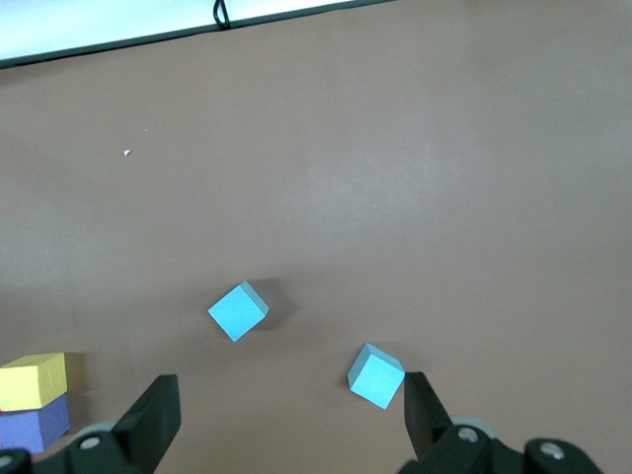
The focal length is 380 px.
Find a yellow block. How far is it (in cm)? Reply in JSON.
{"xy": [34, 379], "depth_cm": 54.1}
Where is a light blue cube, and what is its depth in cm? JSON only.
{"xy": [376, 374], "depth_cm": 54.8}
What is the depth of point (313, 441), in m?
0.608
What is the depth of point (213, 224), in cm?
59.8
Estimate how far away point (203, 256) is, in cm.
59.9
